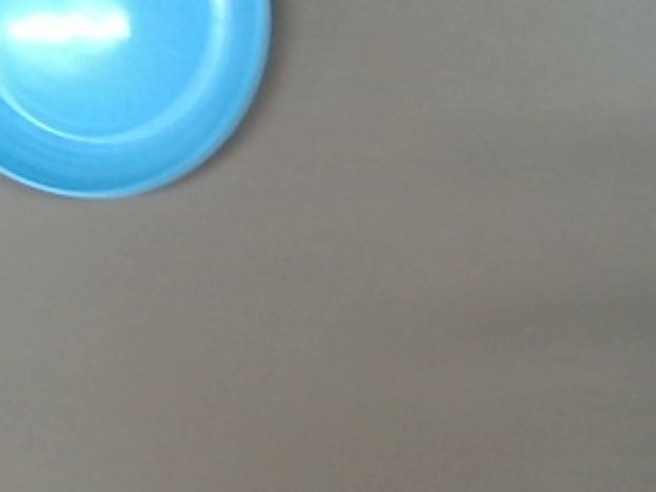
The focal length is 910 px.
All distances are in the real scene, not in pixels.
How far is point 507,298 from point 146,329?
22.4 cm

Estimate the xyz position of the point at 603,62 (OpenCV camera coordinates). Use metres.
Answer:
(0.159, -0.105, 0.537)

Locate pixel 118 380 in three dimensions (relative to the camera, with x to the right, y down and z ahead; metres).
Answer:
(-0.132, 0.085, 0.565)

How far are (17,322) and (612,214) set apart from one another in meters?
0.370

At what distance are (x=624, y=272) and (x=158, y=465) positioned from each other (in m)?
0.317

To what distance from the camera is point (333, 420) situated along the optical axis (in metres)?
0.573

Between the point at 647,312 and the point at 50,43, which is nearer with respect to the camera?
the point at 50,43

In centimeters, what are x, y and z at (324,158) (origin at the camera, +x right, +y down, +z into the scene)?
(-0.2, -5.1, 54.3)

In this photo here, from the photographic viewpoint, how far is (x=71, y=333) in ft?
1.834

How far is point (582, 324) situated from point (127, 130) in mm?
299

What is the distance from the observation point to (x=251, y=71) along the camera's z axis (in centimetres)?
51.3

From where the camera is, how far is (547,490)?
0.585 m

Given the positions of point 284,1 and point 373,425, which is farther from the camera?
point 373,425

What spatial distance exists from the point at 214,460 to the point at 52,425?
0.347 feet

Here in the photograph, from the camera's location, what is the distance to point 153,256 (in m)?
0.552

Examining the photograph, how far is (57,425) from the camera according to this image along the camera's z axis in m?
0.570

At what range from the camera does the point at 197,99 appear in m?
0.526

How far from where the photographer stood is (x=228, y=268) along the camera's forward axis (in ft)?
1.816

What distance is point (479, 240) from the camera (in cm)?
55.4

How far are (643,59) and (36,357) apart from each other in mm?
406

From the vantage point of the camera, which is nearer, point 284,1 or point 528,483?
point 284,1
